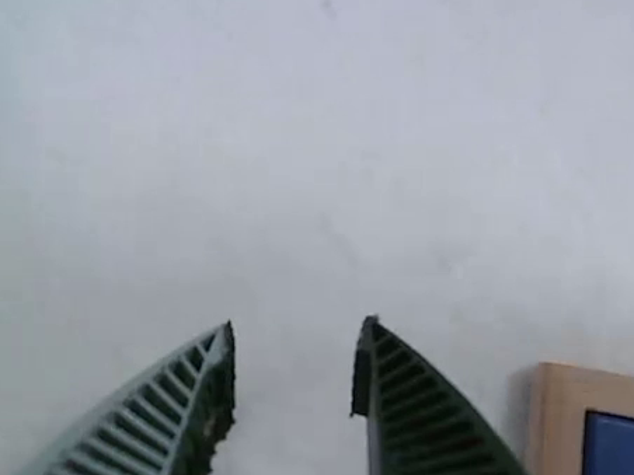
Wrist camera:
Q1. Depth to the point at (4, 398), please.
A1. The camera is 0.144 m from the point at (4, 398).

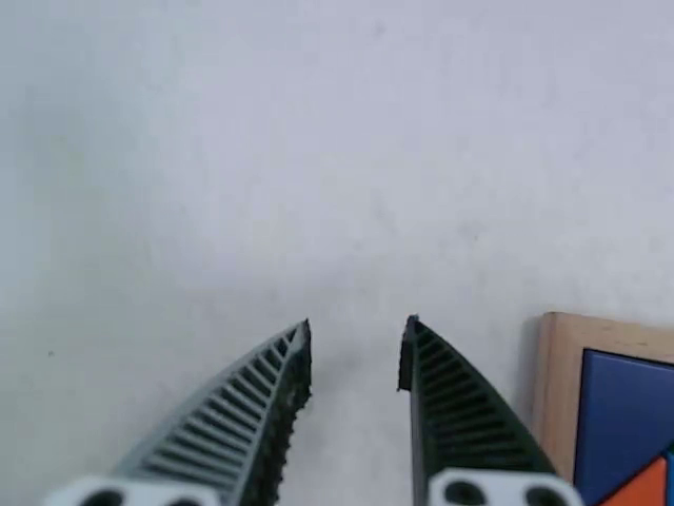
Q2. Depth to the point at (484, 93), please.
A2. The camera is 0.158 m from the point at (484, 93).

